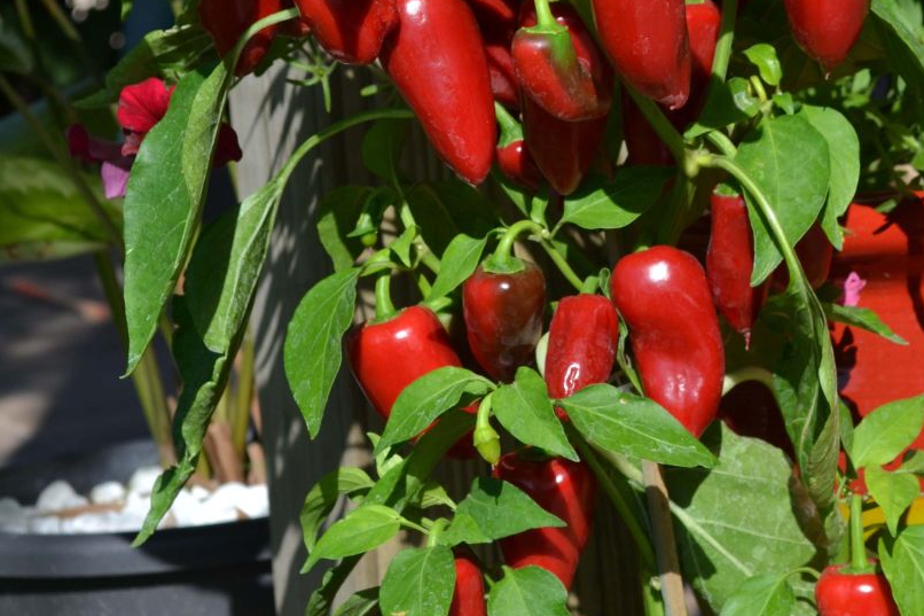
Prompt: Quick one: depth of the green leaf at (167, 200)?
Response: 69.0 cm.

Prompt: Length of the green leaf at (167, 200)?
Response: 8.8 cm.

